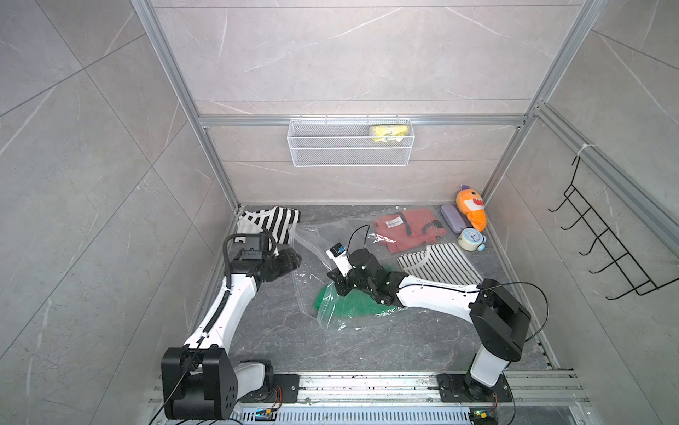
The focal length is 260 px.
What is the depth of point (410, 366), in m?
0.79
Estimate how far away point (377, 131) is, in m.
0.86
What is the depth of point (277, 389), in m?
0.74
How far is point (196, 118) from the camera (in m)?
0.92
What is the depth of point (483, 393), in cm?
64.6
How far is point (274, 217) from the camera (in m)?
1.17
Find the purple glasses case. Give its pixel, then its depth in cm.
(451, 214), 115.7 cm
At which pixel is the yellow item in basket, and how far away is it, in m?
(381, 132), 0.856 m
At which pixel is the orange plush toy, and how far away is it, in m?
(470, 203), 1.129 m
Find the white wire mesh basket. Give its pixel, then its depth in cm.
(371, 141), 90.8 cm
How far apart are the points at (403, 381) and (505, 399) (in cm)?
28.1
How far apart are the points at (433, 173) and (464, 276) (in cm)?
45.8
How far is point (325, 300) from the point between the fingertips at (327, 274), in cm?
8.4
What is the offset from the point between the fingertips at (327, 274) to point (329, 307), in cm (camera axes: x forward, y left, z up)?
-1.7, -0.8, -10.1
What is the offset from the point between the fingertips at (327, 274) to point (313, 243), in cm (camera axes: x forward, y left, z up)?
5.5, 5.3, 9.6
